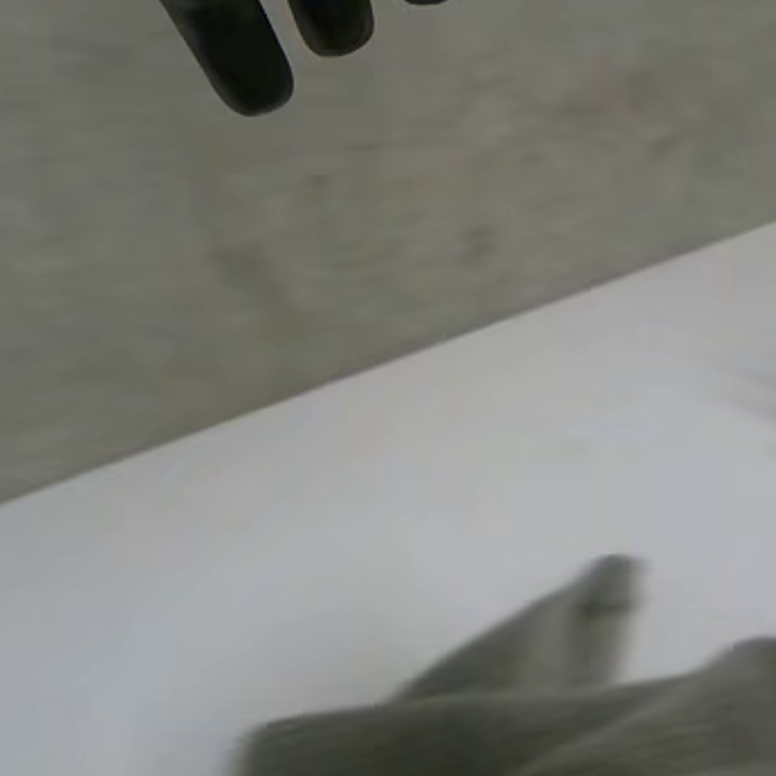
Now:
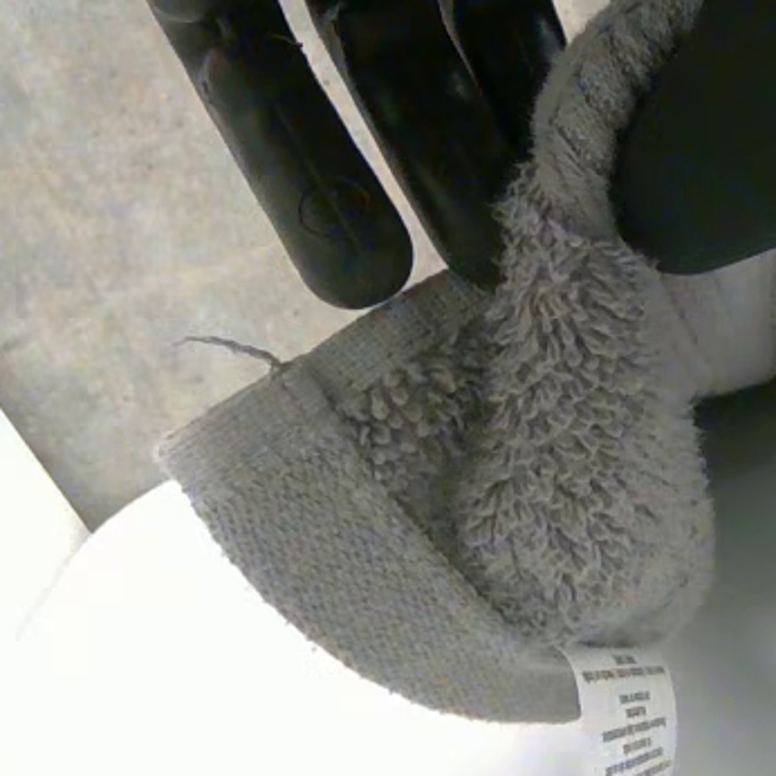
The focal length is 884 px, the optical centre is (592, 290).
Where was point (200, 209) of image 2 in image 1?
out of view
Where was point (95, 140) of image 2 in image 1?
out of view
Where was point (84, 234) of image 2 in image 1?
out of view
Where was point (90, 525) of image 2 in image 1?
out of view
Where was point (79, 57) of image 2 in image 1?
out of view
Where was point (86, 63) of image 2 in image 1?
out of view
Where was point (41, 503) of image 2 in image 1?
out of view
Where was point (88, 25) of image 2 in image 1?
out of view
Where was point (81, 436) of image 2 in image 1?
out of view
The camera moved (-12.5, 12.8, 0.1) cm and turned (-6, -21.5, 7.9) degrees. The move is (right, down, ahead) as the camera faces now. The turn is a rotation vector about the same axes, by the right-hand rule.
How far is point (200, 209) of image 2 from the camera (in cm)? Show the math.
Match in image 1: out of view, so can't triangulate
Depth ~ 61.1 cm
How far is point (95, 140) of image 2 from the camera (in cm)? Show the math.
Match in image 1: out of view, so can't triangulate
Depth ~ 58.7 cm
